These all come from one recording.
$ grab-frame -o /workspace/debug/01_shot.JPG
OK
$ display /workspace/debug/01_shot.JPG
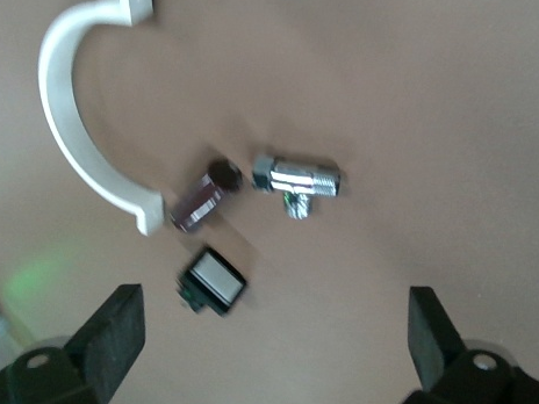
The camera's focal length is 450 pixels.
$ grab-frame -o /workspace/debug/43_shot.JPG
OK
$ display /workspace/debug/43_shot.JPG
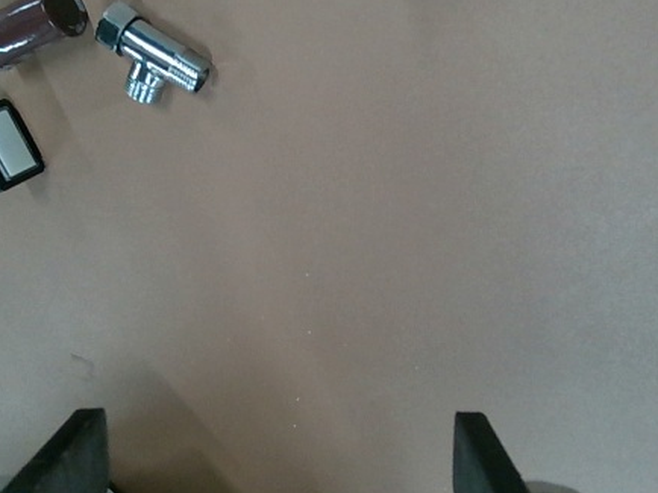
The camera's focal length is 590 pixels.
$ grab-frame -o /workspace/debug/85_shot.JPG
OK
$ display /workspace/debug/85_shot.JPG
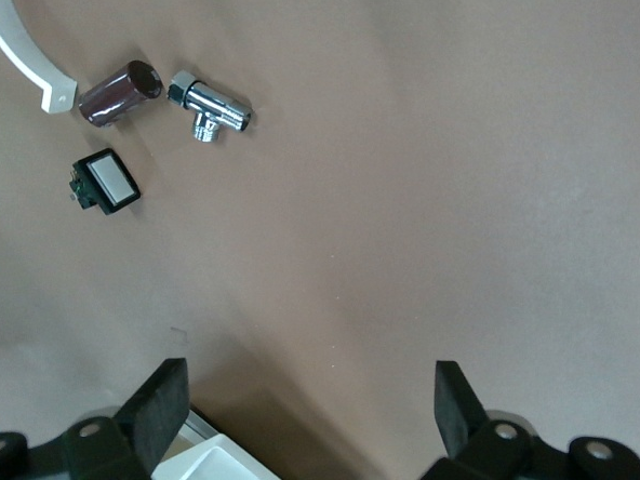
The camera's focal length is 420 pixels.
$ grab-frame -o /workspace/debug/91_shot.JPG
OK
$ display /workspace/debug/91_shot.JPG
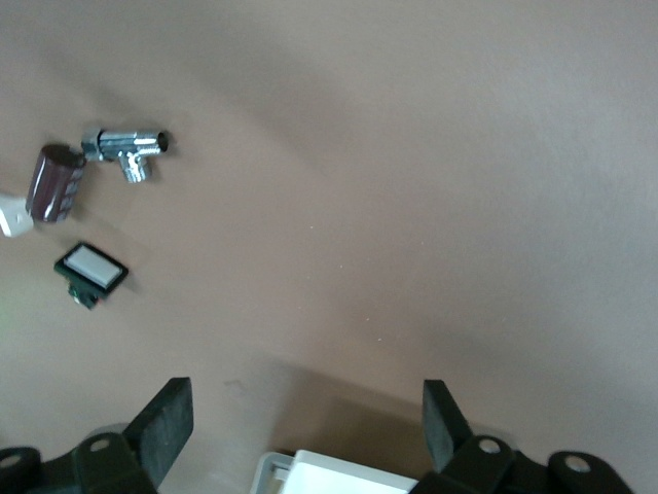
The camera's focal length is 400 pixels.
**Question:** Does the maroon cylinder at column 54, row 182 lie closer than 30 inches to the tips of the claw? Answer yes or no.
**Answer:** Yes

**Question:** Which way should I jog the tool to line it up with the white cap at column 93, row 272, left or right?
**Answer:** Left

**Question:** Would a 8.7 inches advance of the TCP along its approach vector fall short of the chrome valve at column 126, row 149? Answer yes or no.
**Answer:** No

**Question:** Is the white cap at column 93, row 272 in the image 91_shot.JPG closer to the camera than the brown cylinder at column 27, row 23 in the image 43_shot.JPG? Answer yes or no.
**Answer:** No

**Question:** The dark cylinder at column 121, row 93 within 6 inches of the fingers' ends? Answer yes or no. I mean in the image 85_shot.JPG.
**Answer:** No

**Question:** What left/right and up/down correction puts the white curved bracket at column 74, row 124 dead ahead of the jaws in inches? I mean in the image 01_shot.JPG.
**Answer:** Left 6.9 inches, up 2.3 inches

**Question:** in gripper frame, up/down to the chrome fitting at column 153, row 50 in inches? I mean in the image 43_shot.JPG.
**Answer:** Up 5.4 inches

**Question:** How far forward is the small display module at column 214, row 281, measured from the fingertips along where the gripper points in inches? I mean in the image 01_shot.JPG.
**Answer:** 7.6 inches

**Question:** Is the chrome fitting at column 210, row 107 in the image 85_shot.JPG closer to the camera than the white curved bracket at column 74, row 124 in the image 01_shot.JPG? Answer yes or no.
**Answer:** Yes

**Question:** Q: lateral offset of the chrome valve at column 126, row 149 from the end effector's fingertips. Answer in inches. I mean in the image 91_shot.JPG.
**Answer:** Left 5.4 inches

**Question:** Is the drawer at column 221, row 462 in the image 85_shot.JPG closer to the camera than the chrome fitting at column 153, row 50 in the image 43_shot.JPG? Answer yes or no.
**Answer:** No

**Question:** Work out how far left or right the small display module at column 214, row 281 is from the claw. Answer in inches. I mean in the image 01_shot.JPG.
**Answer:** Left 2.5 inches

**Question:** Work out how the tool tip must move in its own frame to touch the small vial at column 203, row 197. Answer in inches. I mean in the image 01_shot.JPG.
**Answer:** Left 2.4 inches, up 0.3 inches, forward 6.2 inches

